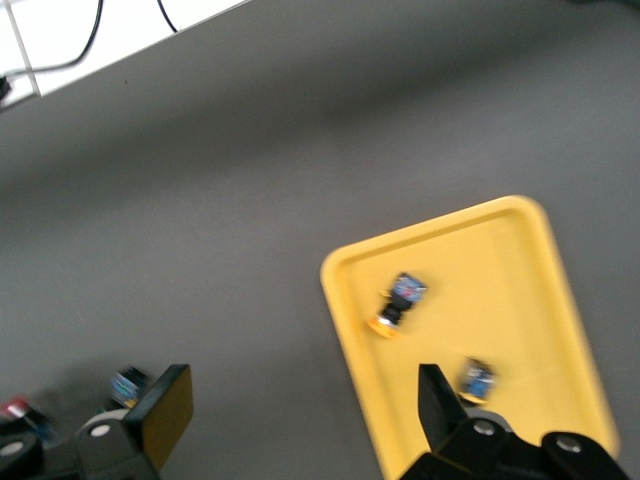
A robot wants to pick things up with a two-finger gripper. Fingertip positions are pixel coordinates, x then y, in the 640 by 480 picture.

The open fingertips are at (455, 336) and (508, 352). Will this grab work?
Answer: No

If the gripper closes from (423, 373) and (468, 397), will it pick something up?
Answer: No

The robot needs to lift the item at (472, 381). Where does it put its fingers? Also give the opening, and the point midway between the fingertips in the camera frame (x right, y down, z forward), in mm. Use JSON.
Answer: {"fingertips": [[454, 369], [494, 383]], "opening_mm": 51, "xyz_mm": [188, 167, 477]}

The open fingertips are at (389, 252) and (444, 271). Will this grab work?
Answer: No

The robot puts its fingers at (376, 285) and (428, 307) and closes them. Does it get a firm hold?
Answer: Yes

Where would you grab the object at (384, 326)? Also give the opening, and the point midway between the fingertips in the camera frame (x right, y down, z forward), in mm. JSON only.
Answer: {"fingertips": [[377, 293], [415, 314]], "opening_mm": 53, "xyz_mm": [94, 79, 490]}

